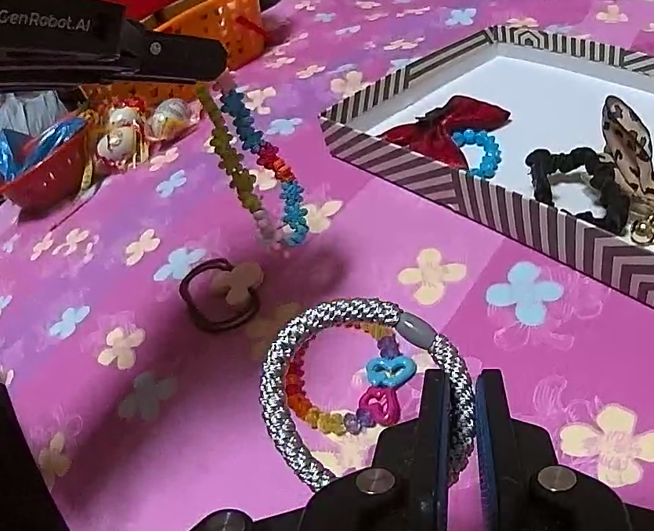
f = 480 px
which one closer to camera, the spot at <235, 38> or the spot at <59, 138>?
A) the spot at <235, 38>
B) the spot at <59, 138>
Answer: B)
Which is further off, the spot at <579, 388> or the spot at <370, 153>?
A) the spot at <370, 153>
B) the spot at <579, 388>
Answer: A)
From the viewpoint of this shot, is the spot at <597, 190> under 5.2 inches away?
A) Yes
B) No
Answer: B)
At what distance from the camera does the spot at <135, 288> appear?
A) 21.8 inches
B) 13.7 inches
Answer: B)
Could you estimate how far the spot at <617, 48> is from the camera?
A) 12.9 inches
B) 1.5 inches
C) 6.3 inches
D) 3.1 inches
Answer: A)
What's the straight distance from the spot at <579, 388> over to the spot at <135, 288>?
A) 12.0 inches
B) 5.7 inches
Answer: A)
